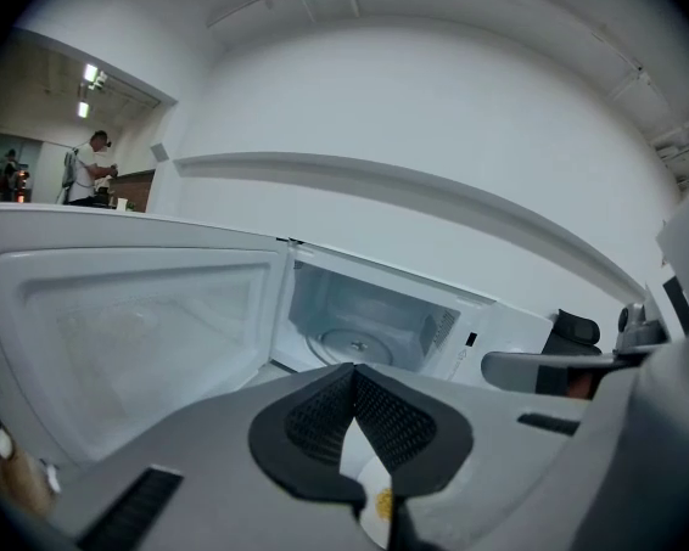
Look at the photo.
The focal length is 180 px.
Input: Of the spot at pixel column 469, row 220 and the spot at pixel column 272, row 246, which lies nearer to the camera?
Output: The spot at pixel column 272, row 246
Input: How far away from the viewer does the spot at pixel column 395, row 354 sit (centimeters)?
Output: 42.8cm
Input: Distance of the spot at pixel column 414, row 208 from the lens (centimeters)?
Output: 97.1cm
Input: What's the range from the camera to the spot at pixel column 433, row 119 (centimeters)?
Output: 75.6cm
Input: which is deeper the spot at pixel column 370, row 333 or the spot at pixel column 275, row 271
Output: The spot at pixel column 370, row 333
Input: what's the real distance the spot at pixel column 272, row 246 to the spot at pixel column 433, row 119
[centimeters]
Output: 111.5cm
